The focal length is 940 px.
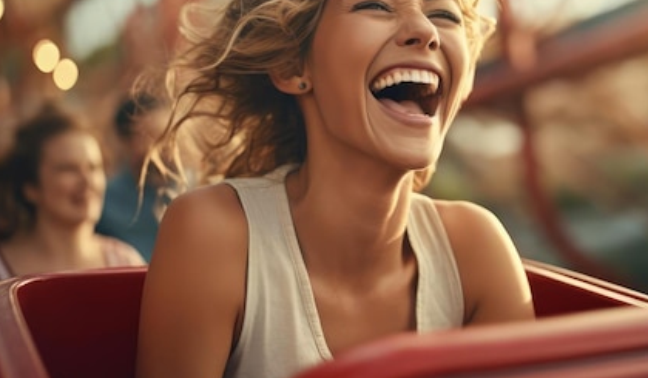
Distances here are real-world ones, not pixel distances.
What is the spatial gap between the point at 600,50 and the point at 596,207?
1.00m

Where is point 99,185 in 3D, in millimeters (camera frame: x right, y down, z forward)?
(-491, -7, 2077)

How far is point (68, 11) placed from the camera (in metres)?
11.9

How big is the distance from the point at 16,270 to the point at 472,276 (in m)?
1.18

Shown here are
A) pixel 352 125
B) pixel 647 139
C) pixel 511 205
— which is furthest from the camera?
pixel 511 205

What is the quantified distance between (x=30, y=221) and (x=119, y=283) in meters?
1.09

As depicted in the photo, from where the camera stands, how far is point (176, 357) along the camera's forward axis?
842mm

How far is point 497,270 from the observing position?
1.00m

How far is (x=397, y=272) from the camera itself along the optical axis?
0.99m

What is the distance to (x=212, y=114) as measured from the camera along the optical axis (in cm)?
111

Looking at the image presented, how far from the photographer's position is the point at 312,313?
91 centimetres

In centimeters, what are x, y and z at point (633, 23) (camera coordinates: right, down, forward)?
(91, -48, 270)

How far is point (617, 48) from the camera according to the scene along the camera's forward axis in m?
2.76

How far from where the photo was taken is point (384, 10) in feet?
2.98

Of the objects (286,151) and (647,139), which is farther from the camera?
(647,139)

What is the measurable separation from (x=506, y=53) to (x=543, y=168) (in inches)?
17.2

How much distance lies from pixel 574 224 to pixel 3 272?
2.45 meters

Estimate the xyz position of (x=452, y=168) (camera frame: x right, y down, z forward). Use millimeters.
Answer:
(611, -95, 4427)

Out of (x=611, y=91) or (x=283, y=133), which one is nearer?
(x=283, y=133)

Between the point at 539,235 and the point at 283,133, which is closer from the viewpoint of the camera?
the point at 283,133

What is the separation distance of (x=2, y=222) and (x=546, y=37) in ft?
6.20

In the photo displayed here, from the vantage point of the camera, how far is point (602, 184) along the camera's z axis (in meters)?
3.59

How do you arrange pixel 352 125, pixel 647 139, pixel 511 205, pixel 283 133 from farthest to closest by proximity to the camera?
pixel 511 205 → pixel 647 139 → pixel 283 133 → pixel 352 125
